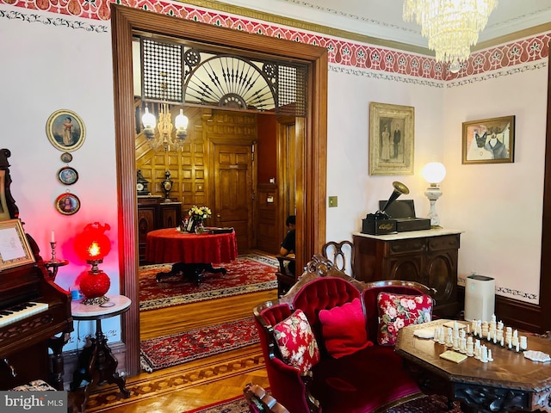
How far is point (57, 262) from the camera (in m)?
2.844
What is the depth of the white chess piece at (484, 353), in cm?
217.4
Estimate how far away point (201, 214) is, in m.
6.328
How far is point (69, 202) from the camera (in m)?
3.080
